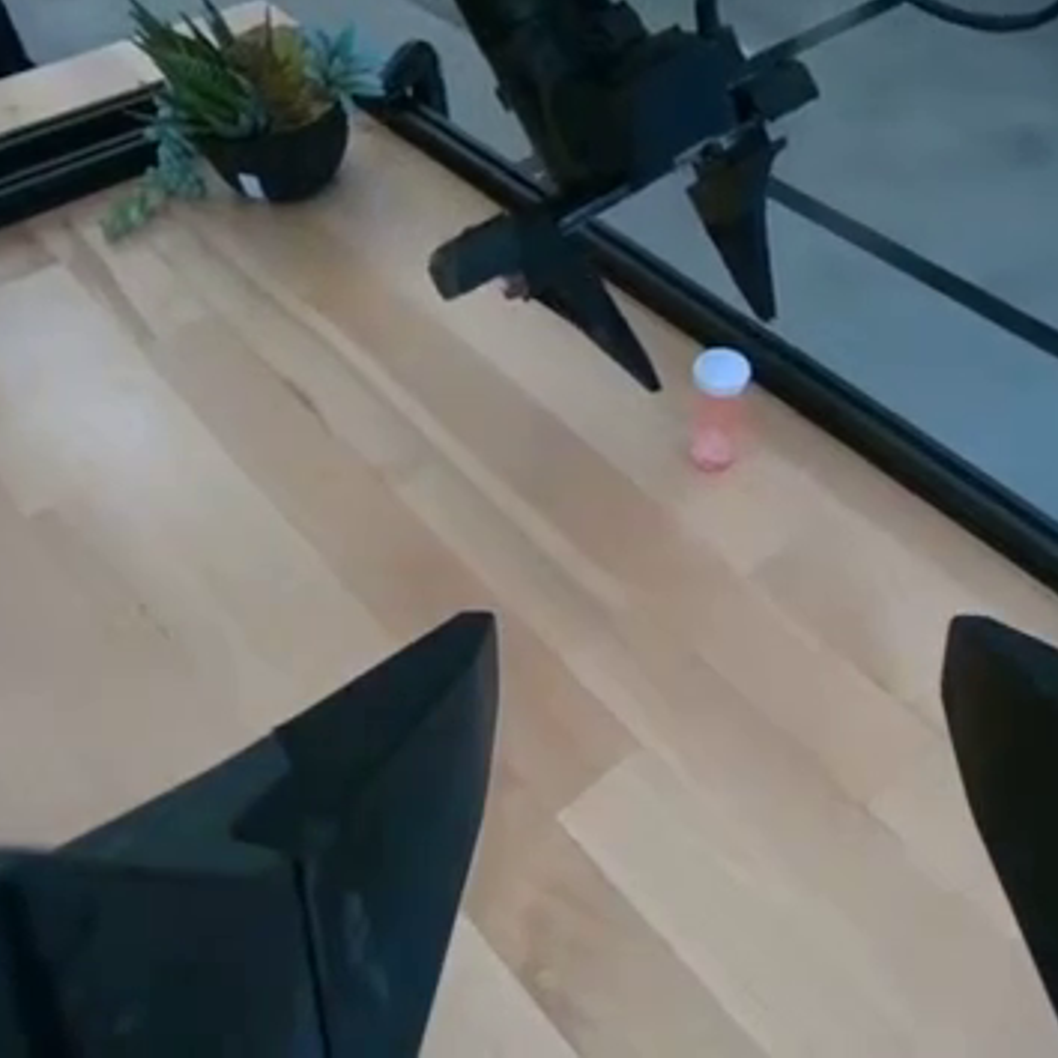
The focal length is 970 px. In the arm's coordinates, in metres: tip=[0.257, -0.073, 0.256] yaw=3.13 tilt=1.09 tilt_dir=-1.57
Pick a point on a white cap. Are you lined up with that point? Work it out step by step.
White cap: pixel (724, 372)
Going straight down, the gripper lands: below the picture
Gap right in the picture ≈ 0.028 m
Gap up in the picture ≈ 0.296 m
Picture right, in the arm's axes = (cos(yaw), sin(yaw)) = (cos(3.13), sin(3.13)) = (-1.000, 0.012)
Picture up, in the arm's axes = (-sin(yaw), cos(yaw)) = (-0.012, -1.000)
Move = gap right × picture right + gap up × picture up = 0.028 × (-1.000, 0.012) + 0.296 × (-0.012, -1.000) = (-0.032, -0.296) m
New position = tip + move = (0.257, -0.073) + (-0.032, -0.296) = (0.225, -0.369) m
Length of the move = √((-0.032)² + (-0.296)²) = 0.298 m
Lined up (within 0.02 m)? 0.298 ≥ 0.02, so no
